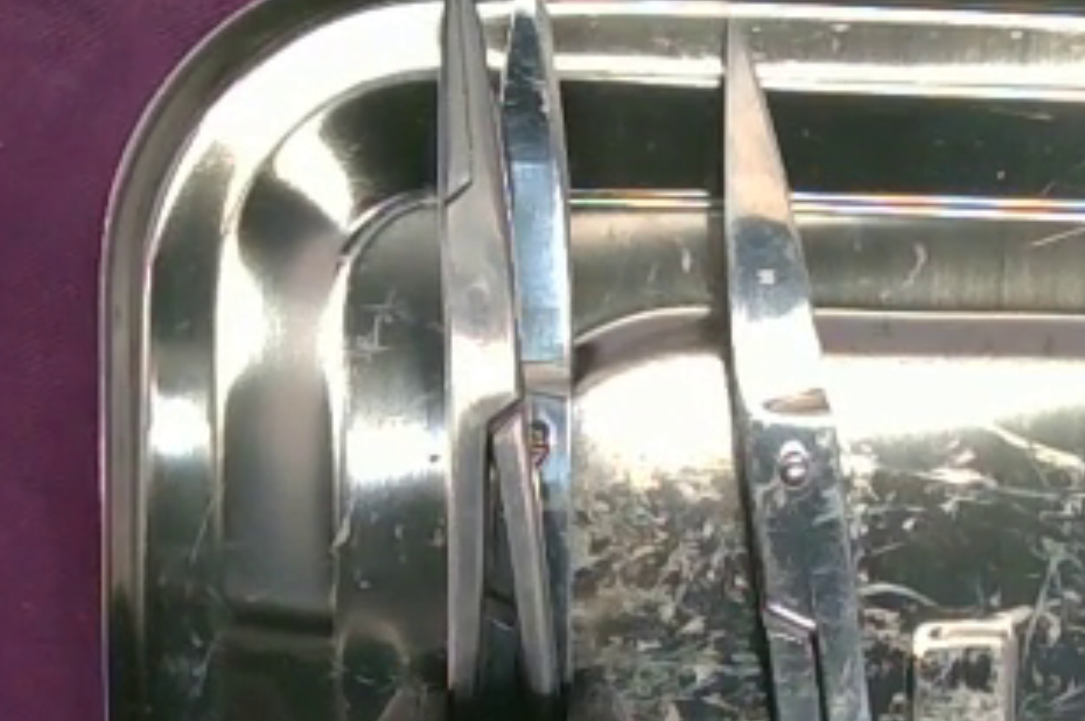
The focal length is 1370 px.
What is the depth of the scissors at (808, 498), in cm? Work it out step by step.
Physical span ≈ 1.1 cm
Edges: (746, 507), (846, 494)
Span in the image = √((846 - 746)² + (507 - 494)²) = 101 px
Distance from the camera = focal length × physical span / span in the image = 1370 × 1.1 / 101 = 14.9 cm
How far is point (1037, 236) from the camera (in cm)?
14.7
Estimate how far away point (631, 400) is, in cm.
14.4
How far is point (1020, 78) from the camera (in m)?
0.144
